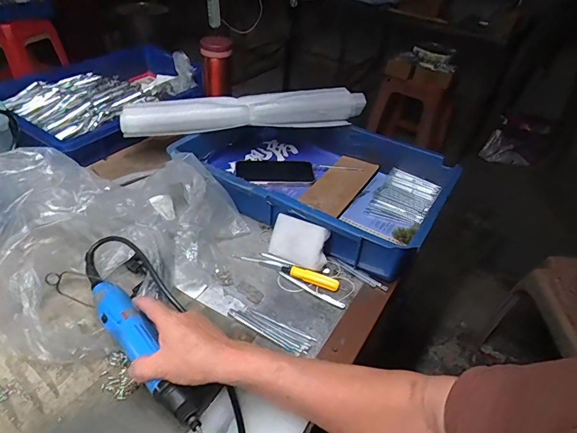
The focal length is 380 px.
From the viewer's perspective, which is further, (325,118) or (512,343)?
(512,343)

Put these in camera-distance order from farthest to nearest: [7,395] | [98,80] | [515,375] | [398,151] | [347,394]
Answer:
1. [98,80]
2. [398,151]
3. [7,395]
4. [347,394]
5. [515,375]

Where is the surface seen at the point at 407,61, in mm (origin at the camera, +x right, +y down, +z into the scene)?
(458, -597, 1474)

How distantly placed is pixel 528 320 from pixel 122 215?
1100 mm

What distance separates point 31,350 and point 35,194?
17.8 centimetres

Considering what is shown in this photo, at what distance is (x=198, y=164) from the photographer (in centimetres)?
56.3

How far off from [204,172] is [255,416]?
32.8 cm

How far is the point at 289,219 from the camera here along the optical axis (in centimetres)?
54.7

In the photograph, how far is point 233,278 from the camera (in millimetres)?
527

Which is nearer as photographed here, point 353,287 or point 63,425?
point 63,425

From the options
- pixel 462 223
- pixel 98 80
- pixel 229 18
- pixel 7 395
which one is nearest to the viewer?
pixel 7 395

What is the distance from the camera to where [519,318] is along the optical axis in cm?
108.9

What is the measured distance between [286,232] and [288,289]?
0.081 metres

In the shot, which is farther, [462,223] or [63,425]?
[462,223]

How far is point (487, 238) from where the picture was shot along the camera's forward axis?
1268 mm

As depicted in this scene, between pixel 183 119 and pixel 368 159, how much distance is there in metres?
0.344

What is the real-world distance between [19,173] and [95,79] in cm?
46.7

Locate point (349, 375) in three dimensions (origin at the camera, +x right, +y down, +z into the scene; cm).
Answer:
(5.5, 14.4, 34.8)

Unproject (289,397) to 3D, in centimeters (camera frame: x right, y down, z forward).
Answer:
(0.1, 16.6, 35.0)

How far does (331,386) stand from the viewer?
0.344m

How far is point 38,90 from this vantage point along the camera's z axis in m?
0.751

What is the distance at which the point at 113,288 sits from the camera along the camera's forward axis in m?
0.453

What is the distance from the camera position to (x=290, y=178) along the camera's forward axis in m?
0.707
